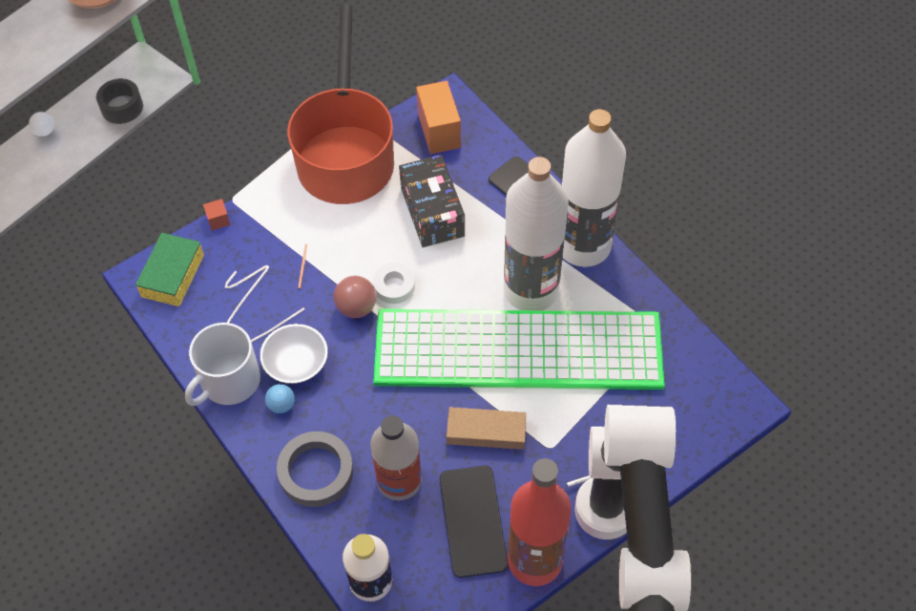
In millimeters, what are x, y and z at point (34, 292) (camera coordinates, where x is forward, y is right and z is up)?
(2756, -939, 29)

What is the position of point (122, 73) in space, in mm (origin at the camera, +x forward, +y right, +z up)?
(3076, -830, 573)

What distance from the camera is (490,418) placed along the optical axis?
181.0cm

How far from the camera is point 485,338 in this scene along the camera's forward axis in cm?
189.1

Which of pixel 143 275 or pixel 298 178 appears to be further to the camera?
pixel 298 178

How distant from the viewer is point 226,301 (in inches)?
76.91

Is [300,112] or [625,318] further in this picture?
[300,112]

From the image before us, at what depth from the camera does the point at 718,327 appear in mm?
2685

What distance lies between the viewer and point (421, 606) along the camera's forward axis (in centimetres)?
169.1

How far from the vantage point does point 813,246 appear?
109.93 inches

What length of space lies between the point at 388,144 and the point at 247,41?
128.7 centimetres

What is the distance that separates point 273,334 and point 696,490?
1020 mm

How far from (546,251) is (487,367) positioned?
203 mm

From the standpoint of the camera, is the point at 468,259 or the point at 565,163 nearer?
the point at 565,163

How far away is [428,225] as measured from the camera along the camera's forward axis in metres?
1.95

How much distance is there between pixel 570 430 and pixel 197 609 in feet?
3.10

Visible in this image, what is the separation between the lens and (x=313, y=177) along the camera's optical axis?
2002mm

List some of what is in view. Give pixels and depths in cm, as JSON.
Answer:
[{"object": "sponge", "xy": [170, 269], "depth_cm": 194.1}, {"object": "phone", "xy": [473, 521], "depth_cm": 174.6}]
